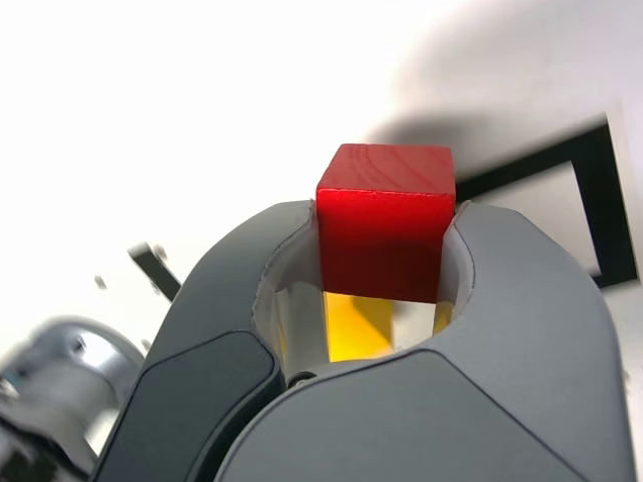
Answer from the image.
Is a yellow cube in the frame?
Answer: Yes.
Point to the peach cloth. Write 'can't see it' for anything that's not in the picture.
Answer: can't see it
Estimate the distance that separates the spot at (194, 183) and the spot at (135, 324). Use cm.
Answer: ~14.5 centimetres
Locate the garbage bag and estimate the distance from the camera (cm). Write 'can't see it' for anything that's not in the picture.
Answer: can't see it
Quick one: depth of the spot at (312, 106) in cm?
Answer: Looks like 20.2 centimetres.
Do you have the red cube in sight?
Answer: Yes.
